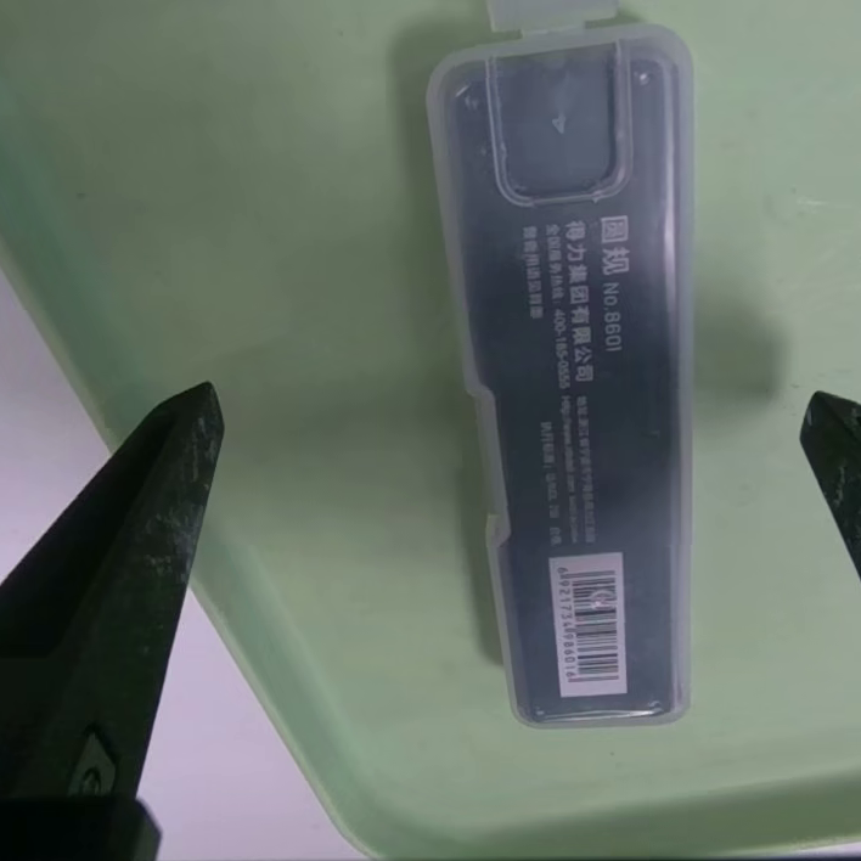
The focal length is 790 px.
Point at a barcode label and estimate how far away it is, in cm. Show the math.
Pixel: (586, 575)
Edge pixels: (555, 627), (624, 623)
Size in pixels = √((624 - 555)² + (627 - 623)²) = 69 px
Physical size ≈ 1.3 cm
Depth = focal length · physical size / size in pixels = 790 · 1.3 / 69 = 14.9 cm
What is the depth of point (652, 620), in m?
0.145
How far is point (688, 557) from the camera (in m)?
0.140
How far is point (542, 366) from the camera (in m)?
0.123
